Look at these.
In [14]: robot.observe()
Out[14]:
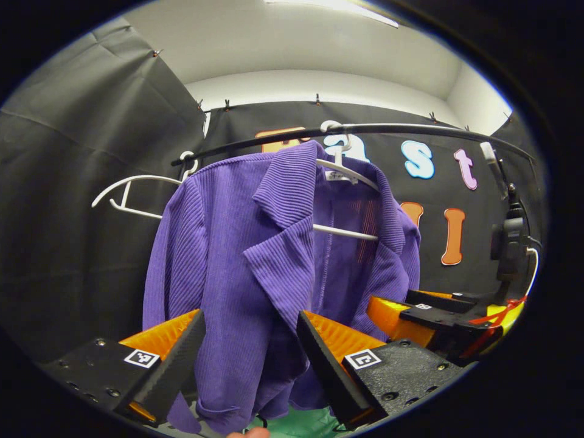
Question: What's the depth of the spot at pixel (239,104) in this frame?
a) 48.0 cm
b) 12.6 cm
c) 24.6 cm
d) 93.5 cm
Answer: d

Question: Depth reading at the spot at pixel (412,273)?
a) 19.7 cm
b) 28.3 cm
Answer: b

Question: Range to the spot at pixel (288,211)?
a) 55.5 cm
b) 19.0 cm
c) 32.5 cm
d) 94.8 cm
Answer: b

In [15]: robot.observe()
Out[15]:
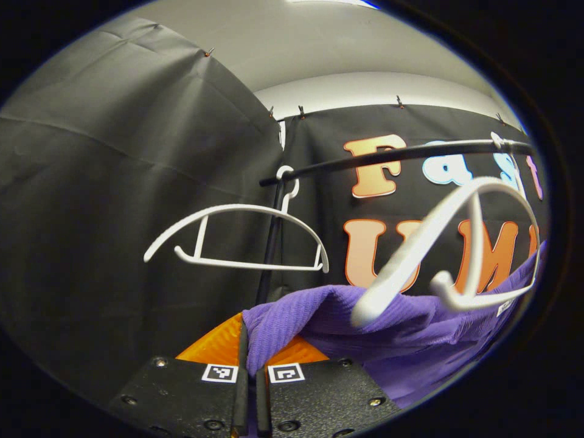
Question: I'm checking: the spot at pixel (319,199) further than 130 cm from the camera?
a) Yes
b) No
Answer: b

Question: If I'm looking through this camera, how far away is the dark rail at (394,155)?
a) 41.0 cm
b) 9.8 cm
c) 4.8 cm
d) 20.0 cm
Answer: d

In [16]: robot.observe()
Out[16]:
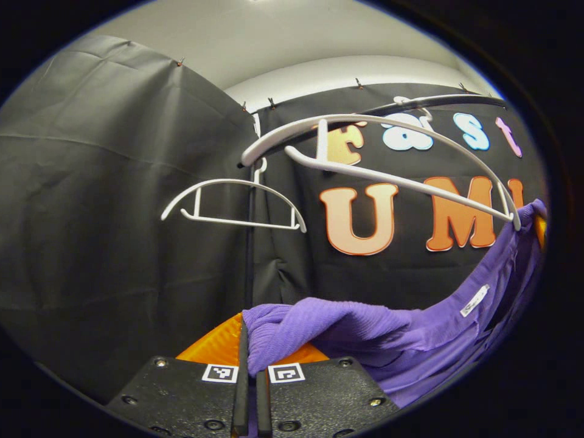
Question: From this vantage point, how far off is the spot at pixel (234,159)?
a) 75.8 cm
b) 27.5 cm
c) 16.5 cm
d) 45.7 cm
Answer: a

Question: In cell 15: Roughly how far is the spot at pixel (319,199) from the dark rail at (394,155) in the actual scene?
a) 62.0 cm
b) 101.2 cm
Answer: a

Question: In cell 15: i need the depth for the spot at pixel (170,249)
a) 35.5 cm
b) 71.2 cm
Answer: a

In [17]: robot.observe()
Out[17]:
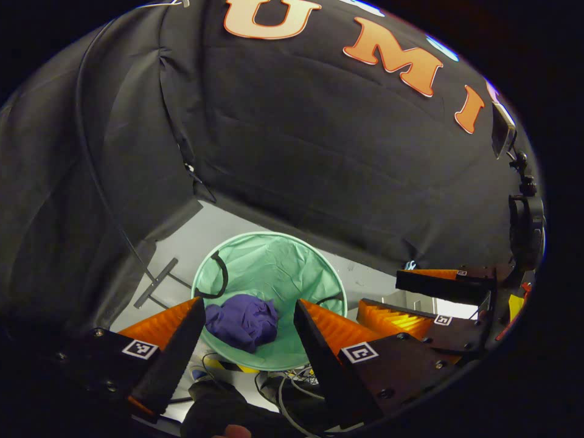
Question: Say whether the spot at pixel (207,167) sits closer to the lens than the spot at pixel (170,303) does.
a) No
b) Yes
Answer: a

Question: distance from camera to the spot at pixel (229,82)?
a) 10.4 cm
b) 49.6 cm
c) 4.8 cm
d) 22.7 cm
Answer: b

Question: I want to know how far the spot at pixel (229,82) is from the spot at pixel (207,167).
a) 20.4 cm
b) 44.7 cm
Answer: b

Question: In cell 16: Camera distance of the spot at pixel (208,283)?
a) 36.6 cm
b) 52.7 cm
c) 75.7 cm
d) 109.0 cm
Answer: b

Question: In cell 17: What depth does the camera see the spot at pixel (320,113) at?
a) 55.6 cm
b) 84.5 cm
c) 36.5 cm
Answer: a

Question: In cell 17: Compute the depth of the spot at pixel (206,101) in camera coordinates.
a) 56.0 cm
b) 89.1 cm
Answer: a

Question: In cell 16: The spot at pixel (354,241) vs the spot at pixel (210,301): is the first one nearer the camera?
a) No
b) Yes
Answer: a

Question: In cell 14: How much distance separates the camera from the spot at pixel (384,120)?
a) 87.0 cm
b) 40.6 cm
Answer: a

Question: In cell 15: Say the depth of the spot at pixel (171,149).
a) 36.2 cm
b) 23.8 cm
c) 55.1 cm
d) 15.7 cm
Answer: a

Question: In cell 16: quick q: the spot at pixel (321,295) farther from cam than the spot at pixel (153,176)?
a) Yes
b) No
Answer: a

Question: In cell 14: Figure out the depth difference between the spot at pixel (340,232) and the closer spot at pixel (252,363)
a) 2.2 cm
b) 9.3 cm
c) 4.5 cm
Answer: b

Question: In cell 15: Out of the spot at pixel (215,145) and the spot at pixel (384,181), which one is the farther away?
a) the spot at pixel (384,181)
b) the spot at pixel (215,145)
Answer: a

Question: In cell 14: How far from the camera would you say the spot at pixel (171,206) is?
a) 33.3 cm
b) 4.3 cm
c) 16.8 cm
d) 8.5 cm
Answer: c

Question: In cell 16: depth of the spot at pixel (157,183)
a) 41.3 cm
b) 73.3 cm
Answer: a

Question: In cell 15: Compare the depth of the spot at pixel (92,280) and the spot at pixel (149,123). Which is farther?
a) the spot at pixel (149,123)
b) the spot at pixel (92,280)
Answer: a

